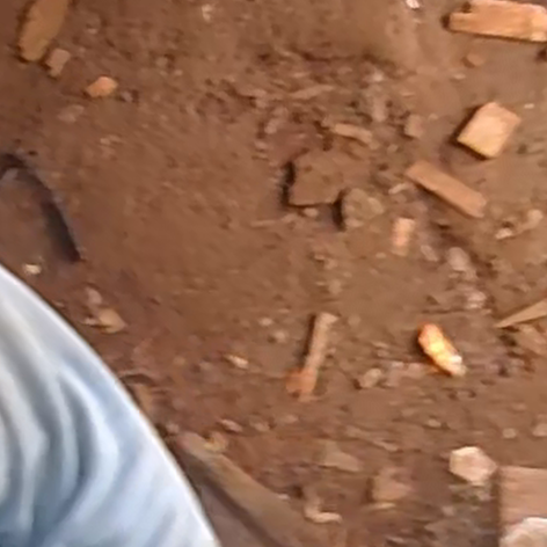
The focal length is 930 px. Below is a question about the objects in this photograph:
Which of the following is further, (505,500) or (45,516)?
(505,500)

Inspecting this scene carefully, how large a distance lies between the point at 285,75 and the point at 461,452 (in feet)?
2.24

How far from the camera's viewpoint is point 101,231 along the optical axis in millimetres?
1527

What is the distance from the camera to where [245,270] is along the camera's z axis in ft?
5.00

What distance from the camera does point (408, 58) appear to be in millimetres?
1584

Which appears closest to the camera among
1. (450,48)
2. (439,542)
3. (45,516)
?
(45,516)

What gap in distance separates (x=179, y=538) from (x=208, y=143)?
1.17 meters

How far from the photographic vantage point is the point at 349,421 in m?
1.50

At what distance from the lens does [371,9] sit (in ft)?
5.22

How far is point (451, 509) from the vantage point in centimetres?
148.9

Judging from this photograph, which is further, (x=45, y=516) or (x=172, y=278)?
(x=172, y=278)

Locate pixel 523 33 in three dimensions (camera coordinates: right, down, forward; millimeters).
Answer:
(436, -421, 1622)

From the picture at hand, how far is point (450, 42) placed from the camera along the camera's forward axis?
1637 millimetres

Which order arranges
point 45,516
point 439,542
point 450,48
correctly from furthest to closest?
1. point 450,48
2. point 439,542
3. point 45,516

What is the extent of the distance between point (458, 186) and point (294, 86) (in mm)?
323

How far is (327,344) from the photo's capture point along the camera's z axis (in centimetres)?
151.5

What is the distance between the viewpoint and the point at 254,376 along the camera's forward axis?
4.941ft

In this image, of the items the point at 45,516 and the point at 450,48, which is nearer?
the point at 45,516

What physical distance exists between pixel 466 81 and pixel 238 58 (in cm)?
39.8

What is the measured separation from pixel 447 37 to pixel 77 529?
1401 millimetres

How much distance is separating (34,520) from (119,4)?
1330 millimetres

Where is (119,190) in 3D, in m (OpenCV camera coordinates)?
(-0.256, -0.138, 1.528)

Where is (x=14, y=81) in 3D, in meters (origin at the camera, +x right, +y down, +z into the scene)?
(-0.449, -0.332, 1.564)
